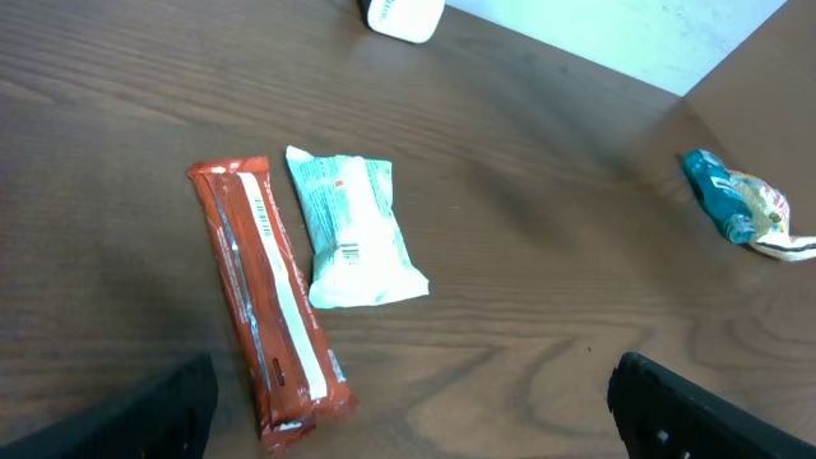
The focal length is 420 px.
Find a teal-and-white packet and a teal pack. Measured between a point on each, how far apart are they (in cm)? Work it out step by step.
Teal-and-white packet: at (351, 230), depth ≈ 25.5 cm
Teal pack: at (721, 196), depth ≈ 61.7 cm
Difference across the image ≈ 50.7 cm
Depth difference = 61.7 - 25.5 = 36.2 cm
Straight-line distance = sqrt(difference across the image^2 + depth difference^2) = sqrt(50.7^2 + 36.2^2) = 62.3 cm
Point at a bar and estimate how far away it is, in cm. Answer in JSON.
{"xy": [265, 300], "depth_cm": 22.8}
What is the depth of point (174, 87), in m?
0.30
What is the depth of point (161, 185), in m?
0.25
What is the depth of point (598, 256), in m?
0.43
